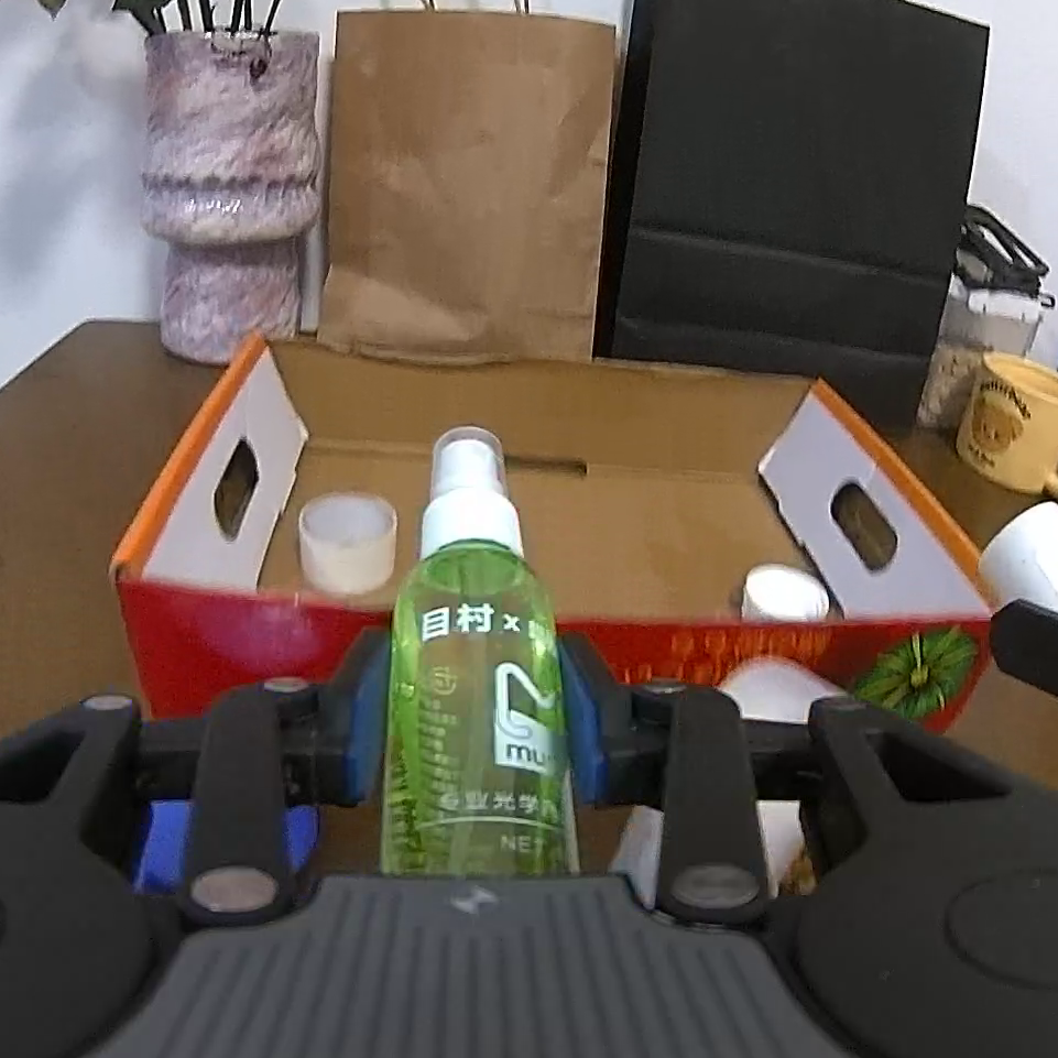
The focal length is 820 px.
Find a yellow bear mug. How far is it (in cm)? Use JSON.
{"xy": [1025, 422], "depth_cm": 49.8}
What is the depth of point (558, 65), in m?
0.531
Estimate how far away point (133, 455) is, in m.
0.450
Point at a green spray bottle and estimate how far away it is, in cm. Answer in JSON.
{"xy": [475, 700], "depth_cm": 12.5}
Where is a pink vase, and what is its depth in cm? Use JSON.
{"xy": [230, 163], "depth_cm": 49.9}
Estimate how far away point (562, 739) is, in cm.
12.6
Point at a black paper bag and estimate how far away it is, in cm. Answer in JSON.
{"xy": [799, 123], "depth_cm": 49.6}
